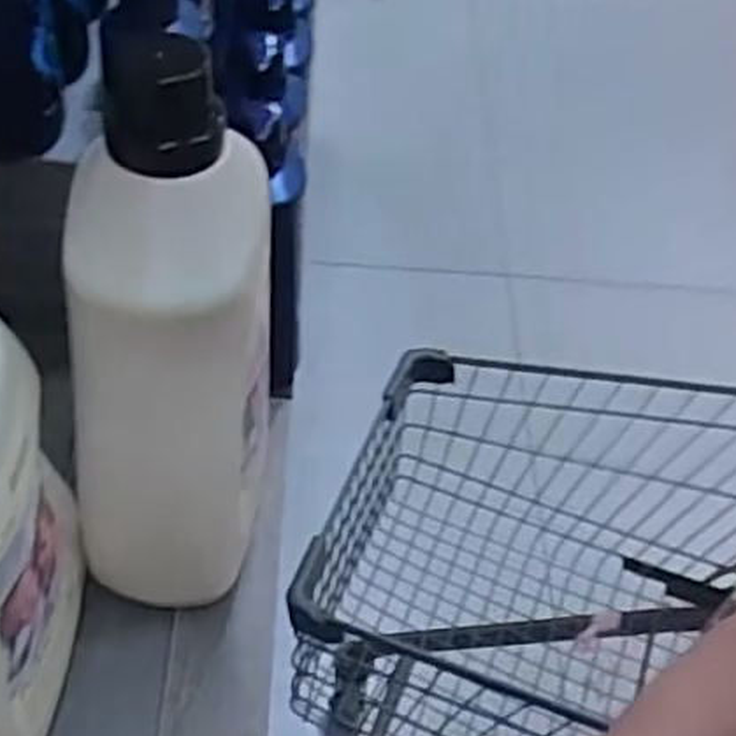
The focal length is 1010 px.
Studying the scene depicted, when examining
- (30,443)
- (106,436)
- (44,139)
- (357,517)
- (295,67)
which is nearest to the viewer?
(30,443)

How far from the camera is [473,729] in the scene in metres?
1.034

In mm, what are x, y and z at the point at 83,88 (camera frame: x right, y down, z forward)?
(-211, -206, 755)

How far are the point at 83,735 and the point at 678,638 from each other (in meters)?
0.843

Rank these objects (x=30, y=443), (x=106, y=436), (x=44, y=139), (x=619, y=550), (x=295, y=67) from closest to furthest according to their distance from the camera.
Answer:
(x=30, y=443) → (x=106, y=436) → (x=44, y=139) → (x=295, y=67) → (x=619, y=550)

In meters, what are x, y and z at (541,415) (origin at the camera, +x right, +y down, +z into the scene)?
(0.186, 0.053, 1.110)

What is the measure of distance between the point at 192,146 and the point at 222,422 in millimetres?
181

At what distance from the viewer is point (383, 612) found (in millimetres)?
1144

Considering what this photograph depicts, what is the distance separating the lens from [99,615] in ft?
2.141

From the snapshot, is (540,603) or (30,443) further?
(540,603)

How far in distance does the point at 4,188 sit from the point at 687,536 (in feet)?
2.751

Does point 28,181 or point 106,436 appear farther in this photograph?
point 28,181

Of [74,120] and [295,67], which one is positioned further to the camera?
[295,67]

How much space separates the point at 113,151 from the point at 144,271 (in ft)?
0.206

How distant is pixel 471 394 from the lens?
3.668 ft

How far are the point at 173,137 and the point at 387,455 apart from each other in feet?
2.330

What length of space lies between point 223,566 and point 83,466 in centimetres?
12.0

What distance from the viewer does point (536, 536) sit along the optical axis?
122.0 cm

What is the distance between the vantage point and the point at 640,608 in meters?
1.232

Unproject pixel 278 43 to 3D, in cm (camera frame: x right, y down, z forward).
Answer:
(-6.9, -24.4, 78.9)

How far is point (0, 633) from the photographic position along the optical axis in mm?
487

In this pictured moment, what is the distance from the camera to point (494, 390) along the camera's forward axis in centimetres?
110.9

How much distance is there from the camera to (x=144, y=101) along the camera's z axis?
0.495 m
